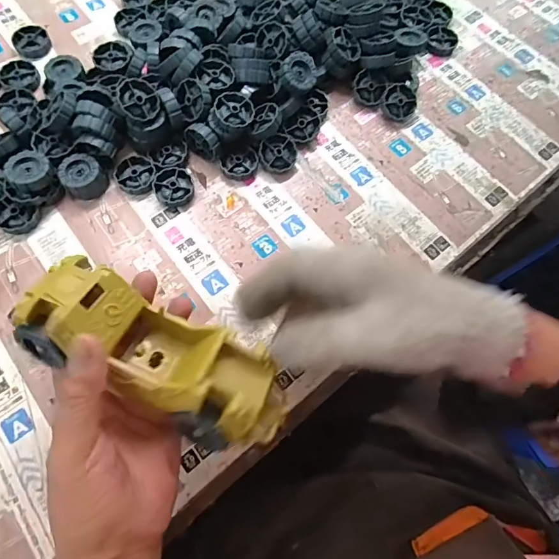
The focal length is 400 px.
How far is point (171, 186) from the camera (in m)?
0.39
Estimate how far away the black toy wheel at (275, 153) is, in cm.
41.3
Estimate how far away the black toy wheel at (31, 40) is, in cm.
45.8
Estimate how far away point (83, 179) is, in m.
0.37
